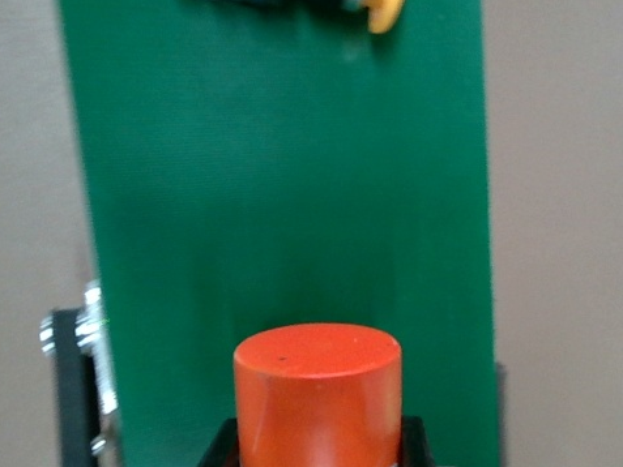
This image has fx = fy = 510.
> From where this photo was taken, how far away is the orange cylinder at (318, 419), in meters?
0.117 m
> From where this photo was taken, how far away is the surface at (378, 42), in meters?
0.188 m
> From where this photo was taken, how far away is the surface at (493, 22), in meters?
0.272 m
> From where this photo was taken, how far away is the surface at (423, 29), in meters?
0.190 m
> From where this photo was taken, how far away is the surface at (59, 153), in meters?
0.239 m
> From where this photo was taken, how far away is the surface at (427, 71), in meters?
0.191 m
